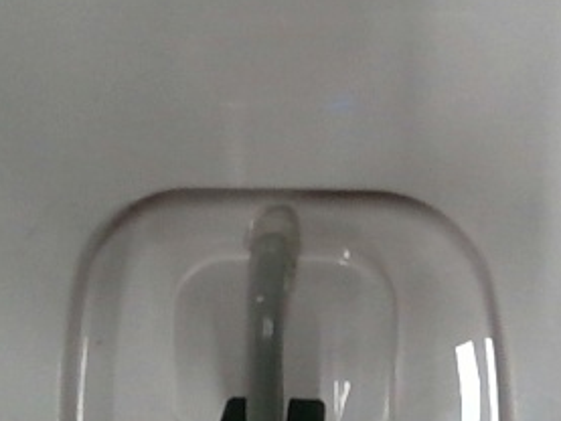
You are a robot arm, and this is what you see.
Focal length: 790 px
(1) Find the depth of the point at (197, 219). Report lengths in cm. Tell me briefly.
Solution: The z-distance from the camera to the point at (197, 219) is 17.3 centimetres.
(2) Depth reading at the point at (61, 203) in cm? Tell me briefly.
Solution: Relative to the camera, the point at (61, 203) sits at a depth of 17.4 centimetres.
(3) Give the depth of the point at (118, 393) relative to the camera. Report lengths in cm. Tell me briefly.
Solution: The point at (118, 393) appears at a camera distance of 18.4 centimetres.
